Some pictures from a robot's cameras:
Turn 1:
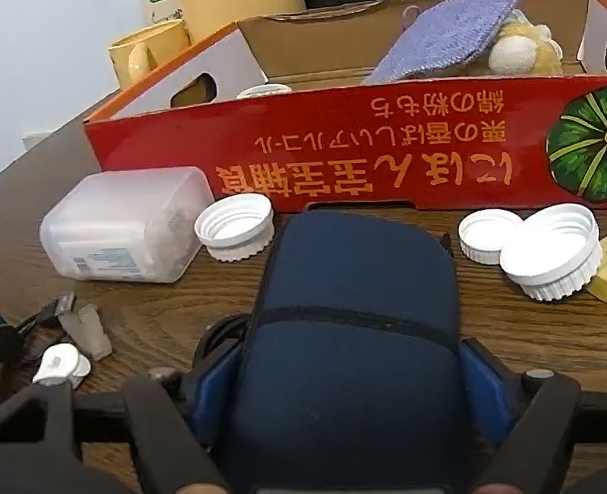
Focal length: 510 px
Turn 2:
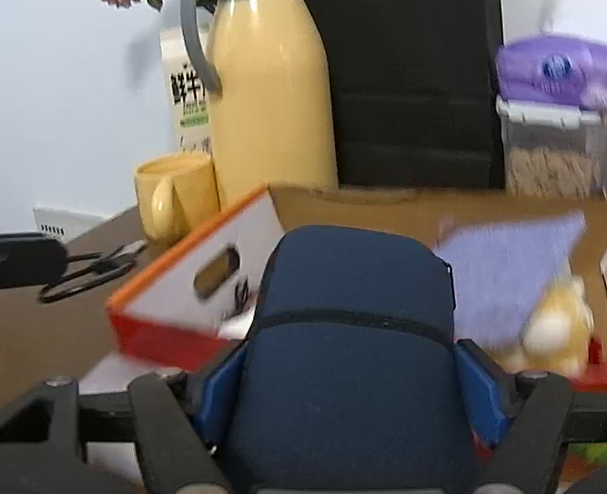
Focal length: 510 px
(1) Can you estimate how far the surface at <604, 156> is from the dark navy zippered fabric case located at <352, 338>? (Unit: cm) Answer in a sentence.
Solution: They're about 49.1 centimetres apart.
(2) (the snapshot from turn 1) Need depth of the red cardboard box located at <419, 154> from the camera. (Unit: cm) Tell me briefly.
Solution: 22.6 centimetres.
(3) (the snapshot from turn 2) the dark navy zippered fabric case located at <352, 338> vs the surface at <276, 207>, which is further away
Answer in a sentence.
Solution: The surface at <276, 207> is more distant.
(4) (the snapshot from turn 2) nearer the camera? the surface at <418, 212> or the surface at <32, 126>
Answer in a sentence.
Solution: That's the surface at <418, 212>.
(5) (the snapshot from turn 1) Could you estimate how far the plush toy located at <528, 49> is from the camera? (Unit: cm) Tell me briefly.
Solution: 20.1 centimetres or so.
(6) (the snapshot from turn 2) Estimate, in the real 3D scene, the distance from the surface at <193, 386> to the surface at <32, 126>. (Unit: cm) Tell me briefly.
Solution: Straight line: 131.5 centimetres.
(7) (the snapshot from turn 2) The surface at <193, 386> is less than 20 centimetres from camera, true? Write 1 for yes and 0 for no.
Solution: 1
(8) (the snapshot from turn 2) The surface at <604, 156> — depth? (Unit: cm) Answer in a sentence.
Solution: That's 47.6 centimetres.
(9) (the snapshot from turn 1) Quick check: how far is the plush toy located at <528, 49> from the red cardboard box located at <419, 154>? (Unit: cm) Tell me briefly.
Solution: Around 7.2 centimetres.
